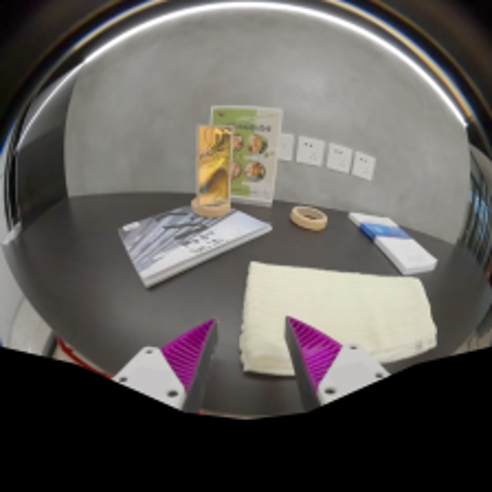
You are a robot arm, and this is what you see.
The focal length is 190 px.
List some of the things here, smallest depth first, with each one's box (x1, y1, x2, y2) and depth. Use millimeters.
- cream folded towel: [239, 261, 437, 376]; 220 mm
- gray book: [119, 206, 272, 288]; 344 mm
- gold trophy: [191, 125, 233, 217]; 392 mm
- beige tape roll: [191, 198, 231, 217]; 462 mm
- green and white sign: [211, 105, 283, 206]; 480 mm
- beige tape roll: [290, 206, 327, 231]; 525 mm
- white wall socket: [279, 134, 294, 160]; 532 mm
- white wall socket: [351, 152, 376, 180]; 532 mm
- white wall socket: [327, 143, 354, 174]; 536 mm
- white wall socket: [297, 136, 325, 167]; 536 mm

